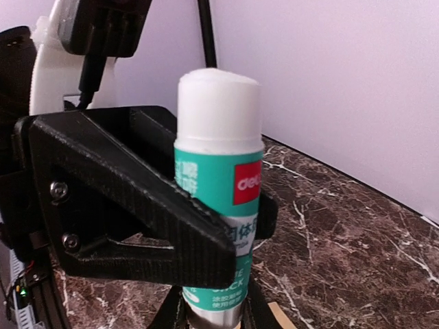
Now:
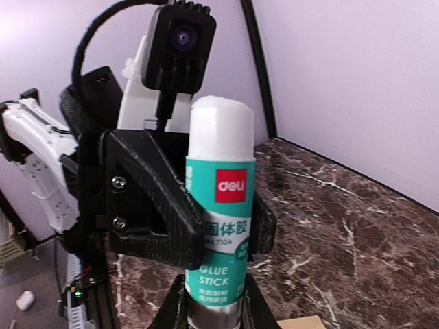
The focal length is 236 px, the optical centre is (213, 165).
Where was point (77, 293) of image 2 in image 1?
[22, 293]
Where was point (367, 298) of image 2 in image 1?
[324, 281]
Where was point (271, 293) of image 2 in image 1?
hidden
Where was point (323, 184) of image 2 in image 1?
[271, 166]
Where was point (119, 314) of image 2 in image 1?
[68, 312]
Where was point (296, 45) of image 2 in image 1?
[248, 25]
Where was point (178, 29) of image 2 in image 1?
moved
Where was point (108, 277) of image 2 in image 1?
[53, 272]
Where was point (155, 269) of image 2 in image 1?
hidden
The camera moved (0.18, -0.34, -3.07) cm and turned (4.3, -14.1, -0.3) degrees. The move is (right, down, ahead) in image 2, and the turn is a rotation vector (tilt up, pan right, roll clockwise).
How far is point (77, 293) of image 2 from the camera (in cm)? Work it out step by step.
Match in image 1: (22, 293)
Lens distortion: too large to triangulate
Depth by eye ≈ 44.8 cm
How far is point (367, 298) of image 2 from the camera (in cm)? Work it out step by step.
Match in image 1: (324, 281)
Lens distortion: too large to triangulate
Depth by eye ≈ 30.4 cm
